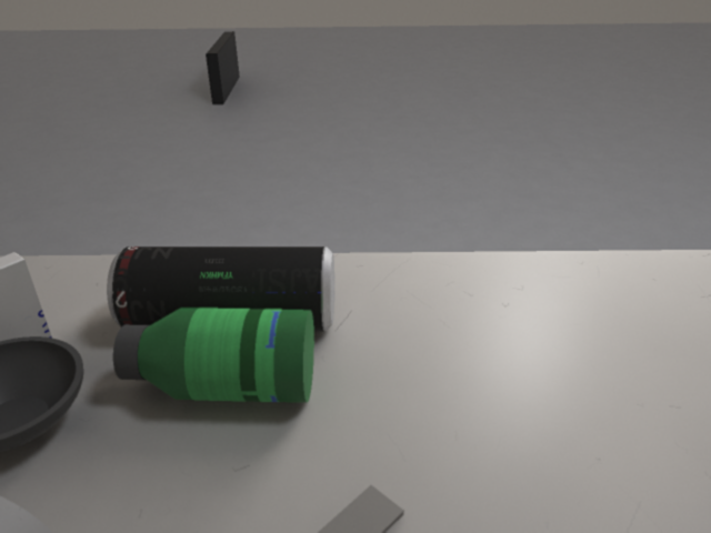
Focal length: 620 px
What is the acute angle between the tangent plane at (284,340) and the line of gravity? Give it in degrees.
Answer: 59
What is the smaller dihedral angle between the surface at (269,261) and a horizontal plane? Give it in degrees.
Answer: 17
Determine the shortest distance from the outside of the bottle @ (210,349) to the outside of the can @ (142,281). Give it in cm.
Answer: 0.9
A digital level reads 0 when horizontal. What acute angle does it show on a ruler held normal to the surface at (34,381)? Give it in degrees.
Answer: 51
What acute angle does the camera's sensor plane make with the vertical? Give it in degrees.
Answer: 32
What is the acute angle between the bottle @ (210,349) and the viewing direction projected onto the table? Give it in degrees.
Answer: 87
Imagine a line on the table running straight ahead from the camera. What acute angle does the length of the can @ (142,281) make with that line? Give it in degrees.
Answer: 88
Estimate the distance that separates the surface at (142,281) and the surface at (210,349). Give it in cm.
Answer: 8.0
